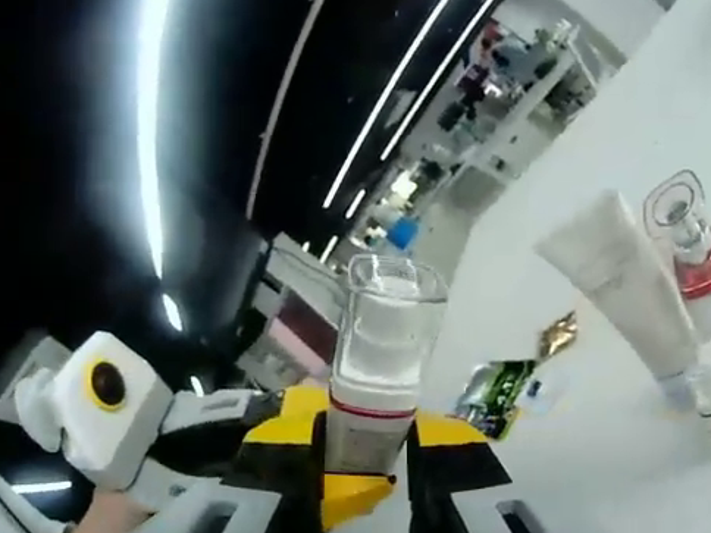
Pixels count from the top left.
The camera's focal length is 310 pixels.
The white tube @ [622, 291] is it farther from camera than the green packet @ [497, 386]?
Answer:
no
camera to the surface at [363, 99] distance pls
I need it in m.
Answer:
4.02 meters
Which is the more faraway one, the surface at [423, 248] or the surface at [269, 375]?
Answer:
the surface at [269, 375]
I want the depth gap: how far behind the surface at [156, 438] is the surface at [187, 366], in m?
Answer:
3.59 meters
Which is at less depth: the surface at [251, 422] or the surface at [448, 260]?
Answer:
the surface at [251, 422]
